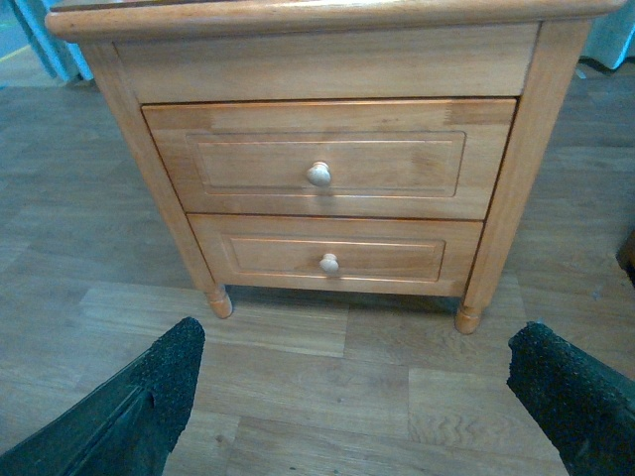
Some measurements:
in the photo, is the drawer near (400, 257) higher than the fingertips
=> Yes.
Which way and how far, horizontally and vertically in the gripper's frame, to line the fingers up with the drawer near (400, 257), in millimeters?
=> To center the drawer near (400, 257) on the tool axis, the gripper moves 99 millimeters to the right and 208 millimeters down.
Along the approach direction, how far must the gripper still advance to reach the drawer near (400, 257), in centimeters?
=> About 36.7 centimeters, forward only.
